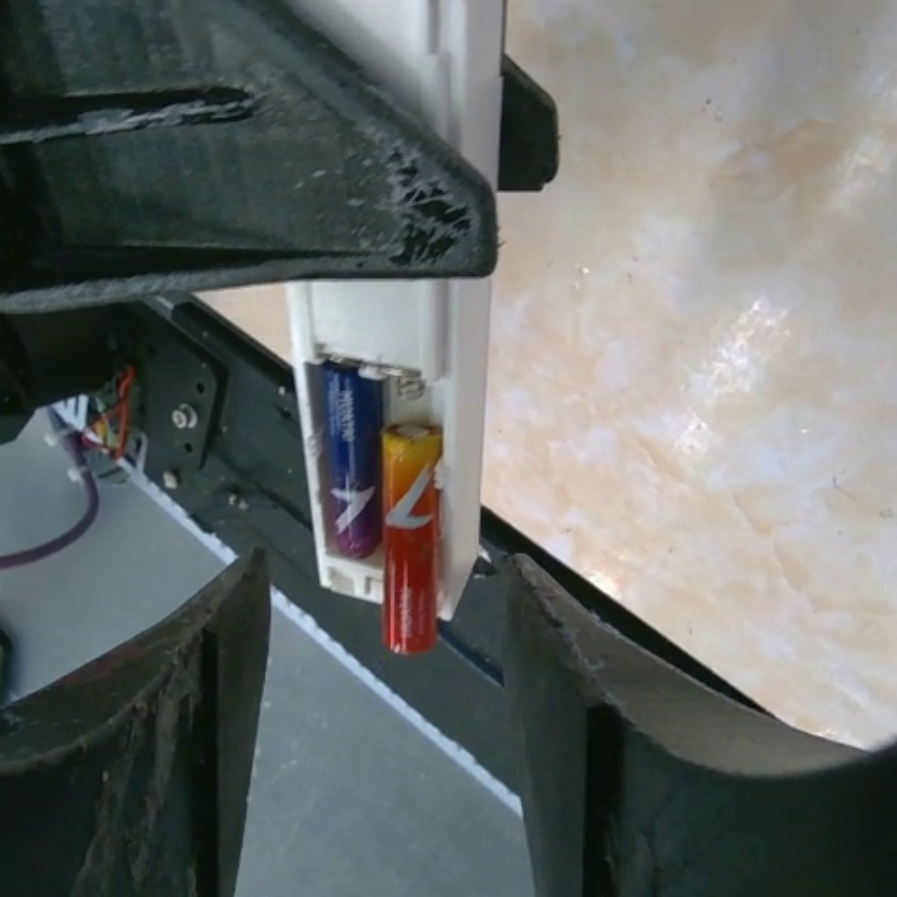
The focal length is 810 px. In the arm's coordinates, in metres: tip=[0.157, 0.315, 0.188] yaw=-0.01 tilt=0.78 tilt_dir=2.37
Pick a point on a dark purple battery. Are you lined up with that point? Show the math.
Dark purple battery: at (354, 393)
Spot straight below the gripper: (388, 562)
Gap right in the image ~ -0.002 m
Gap up in the image ~ 0.033 m
Image right, in the arm's axes = (cos(yaw), sin(yaw)) = (cos(-0.01), sin(-0.01)) = (1.000, -0.010)
Image up, in the arm's axes = (-sin(yaw), cos(yaw)) = (0.010, 1.000)
Move = gap right * image right + gap up * image up = -0.002 * (1.000, -0.010) + 0.033 * (0.010, 1.000) = (-0.002, 0.033) m
New position = tip + move = (0.157, 0.315) + (-0.002, 0.033) = (0.155, 0.348) m
Distance to move = sqrt((-0.002)**2 + 0.033**2) = 0.033 m
Lined up (within 0.02 m)? 0.033 >= 0.02, so no
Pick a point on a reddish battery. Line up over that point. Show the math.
Reddish battery: at (413, 443)
Spot straight below the gripper: (388, 562)
Gap right in the image ~ 0.006 m
Gap up in the image ~ 0.025 m
Image right, in the arm's axes = (cos(yaw), sin(yaw)) = (cos(-0.01), sin(-0.01)) = (1.000, -0.010)
Image up, in the arm's axes = (-sin(yaw), cos(yaw)) = (0.010, 1.000)
Move = gap right * image right + gap up * image up = 0.006 * (1.000, -0.010) + 0.025 * (0.010, 1.000) = (0.006, 0.025) m
New position = tip + move = (0.157, 0.315) + (0.006, 0.025) = (0.163, 0.340) m
Distance to move = sqrt(0.006**2 + 0.025**2) = 0.026 m
Lined up before the move (within 0.02 m)? 0.026 >= 0.02, so no
